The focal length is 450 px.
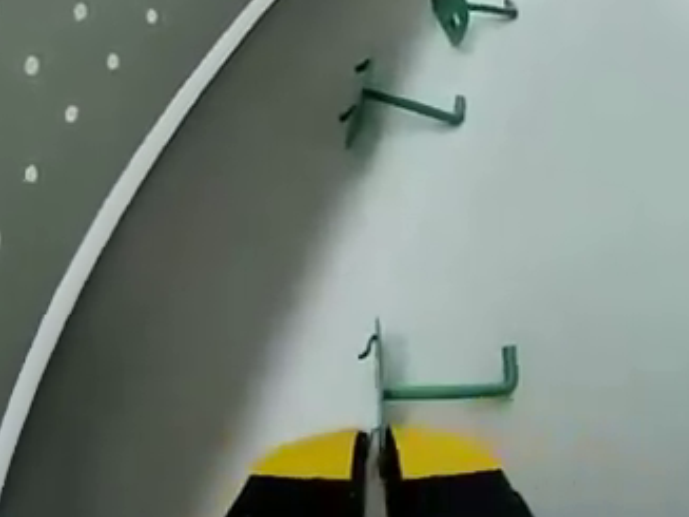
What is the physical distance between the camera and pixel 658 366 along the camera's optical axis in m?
0.118

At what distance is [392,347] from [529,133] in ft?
0.319

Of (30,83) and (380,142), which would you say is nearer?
(30,83)

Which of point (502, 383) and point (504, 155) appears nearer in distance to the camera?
point (502, 383)

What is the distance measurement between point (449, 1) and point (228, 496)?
0.219 m

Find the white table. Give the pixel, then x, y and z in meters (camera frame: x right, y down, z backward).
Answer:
(639,171), at (0.116, -0.032, -0.145)

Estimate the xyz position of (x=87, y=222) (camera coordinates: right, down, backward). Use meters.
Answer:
(-0.102, -0.012, -0.156)

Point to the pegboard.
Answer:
[5,26]

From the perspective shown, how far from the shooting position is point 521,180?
15.1 centimetres

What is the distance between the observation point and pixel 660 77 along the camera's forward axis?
162 mm

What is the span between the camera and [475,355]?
0.131m

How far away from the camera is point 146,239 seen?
164 mm

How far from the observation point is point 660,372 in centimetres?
11.7

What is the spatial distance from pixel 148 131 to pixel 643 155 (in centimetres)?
20.8

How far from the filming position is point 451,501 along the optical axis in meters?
0.071

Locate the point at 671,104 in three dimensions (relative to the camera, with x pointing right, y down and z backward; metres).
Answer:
(0.150, -0.068, -0.155)

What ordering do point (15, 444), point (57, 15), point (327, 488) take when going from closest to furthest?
point (327, 488) < point (57, 15) < point (15, 444)

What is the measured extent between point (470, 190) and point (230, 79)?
0.397 ft

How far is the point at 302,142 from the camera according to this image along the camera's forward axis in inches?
6.71
